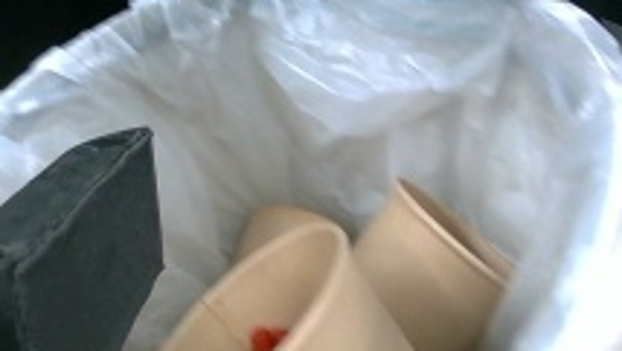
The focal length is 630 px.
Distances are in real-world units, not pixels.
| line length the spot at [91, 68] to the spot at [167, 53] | 34mm. |
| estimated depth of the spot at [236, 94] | 280mm. |
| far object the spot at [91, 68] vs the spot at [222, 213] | The spot at [222, 213]. |
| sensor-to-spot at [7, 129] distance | 204mm. |
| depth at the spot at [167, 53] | 251mm. |
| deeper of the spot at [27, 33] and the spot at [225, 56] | The spot at [27, 33]. |
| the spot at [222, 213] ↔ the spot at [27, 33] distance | 1151mm. |
